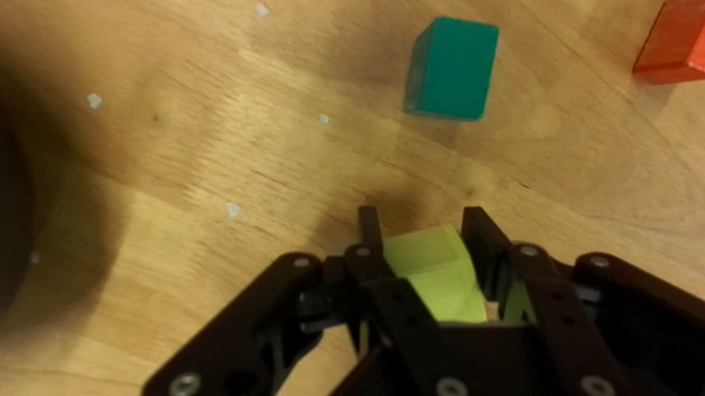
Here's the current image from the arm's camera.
pixel (298,190) distance from viewpoint: 18.3 centimetres
the pale yellow block near (449,283) depth value: 14.3 centimetres
pixel (373,366) compared to pixel (81,77), nearer: pixel (373,366)
depth of pixel (540,22): 17.5 centimetres
camera depth of pixel (560,111): 18.2 centimetres
